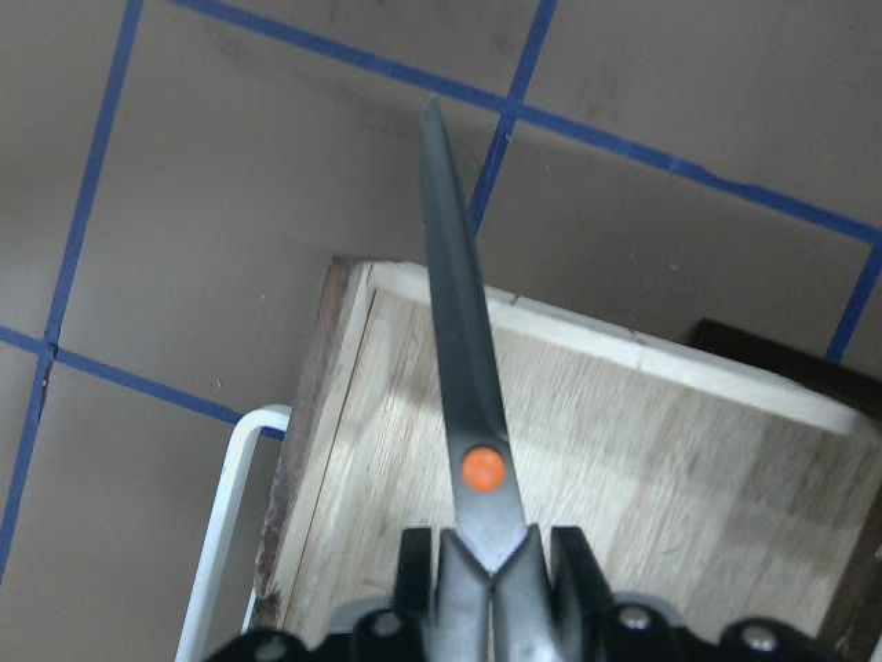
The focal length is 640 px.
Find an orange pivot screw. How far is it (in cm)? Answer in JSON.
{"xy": [483, 462], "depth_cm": 14.3}
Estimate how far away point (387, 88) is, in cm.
38.8
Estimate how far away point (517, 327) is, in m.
0.241
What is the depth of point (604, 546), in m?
0.291
